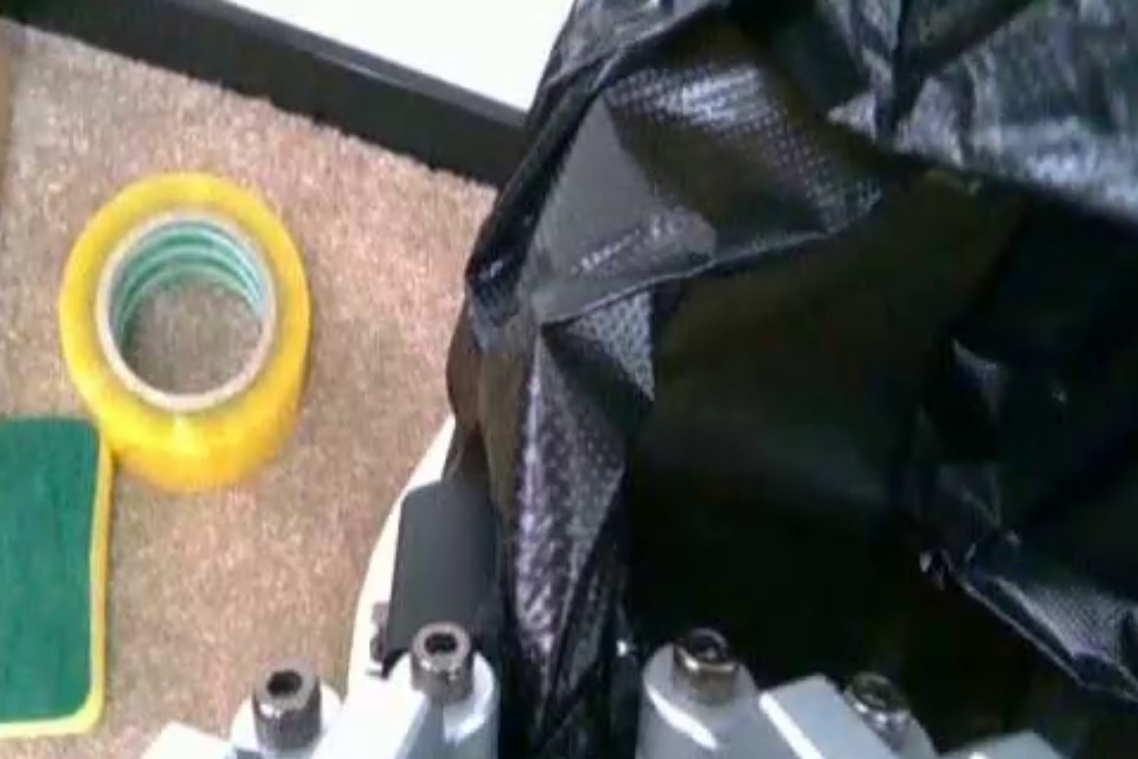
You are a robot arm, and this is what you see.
Input: Depth estimate for the green sponge @ column 20, row 627, please. [cm]
Output: 33.9 centimeters
Input: Confirm or deny: the yellow tape roll @ column 171, row 228 is wider than 27 centimeters. Yes or no?
Output: no
Input: How far from the camera would you say the yellow tape roll @ column 171, row 228 is, in cm?
Output: 40.5 centimeters
